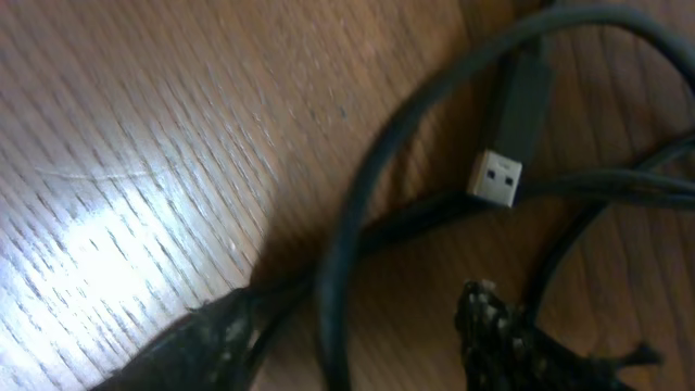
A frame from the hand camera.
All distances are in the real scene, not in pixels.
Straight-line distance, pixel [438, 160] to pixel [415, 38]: 0.03 m.
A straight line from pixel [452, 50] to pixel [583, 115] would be 0.05 m long.
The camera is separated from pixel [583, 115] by 0.11 m.
